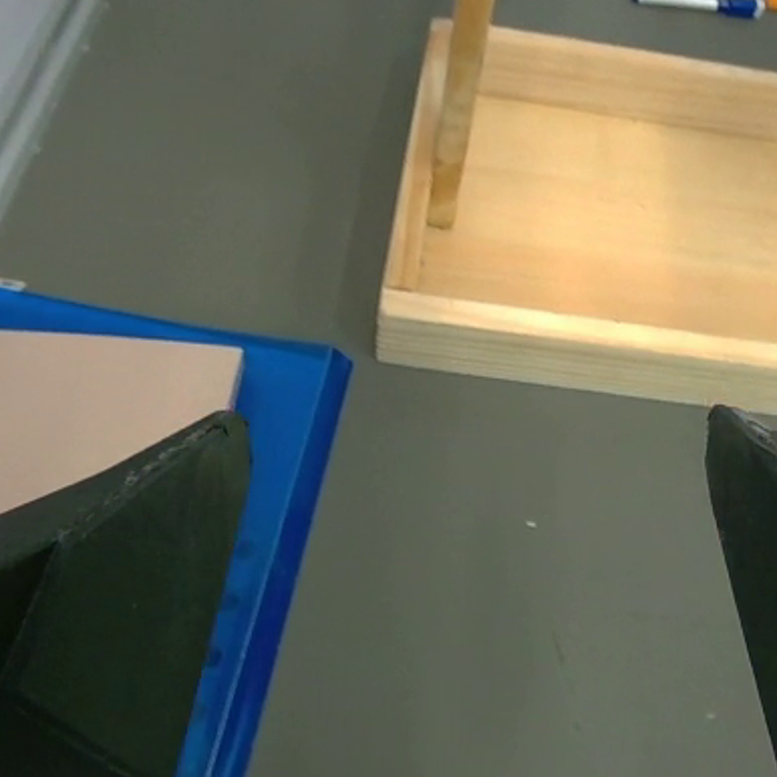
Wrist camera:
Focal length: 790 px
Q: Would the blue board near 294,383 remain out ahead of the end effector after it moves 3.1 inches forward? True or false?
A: true
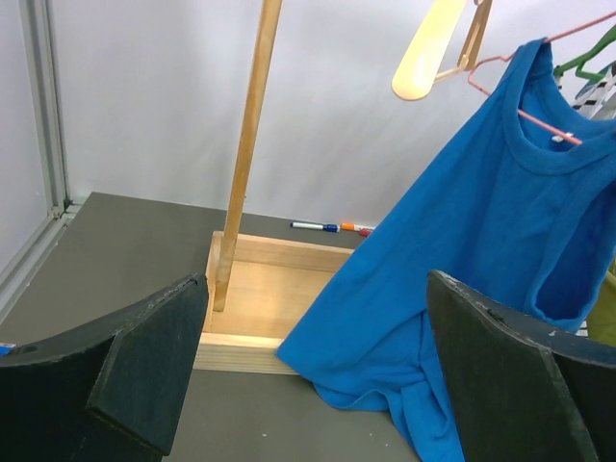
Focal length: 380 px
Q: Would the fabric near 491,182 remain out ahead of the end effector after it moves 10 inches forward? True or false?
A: false
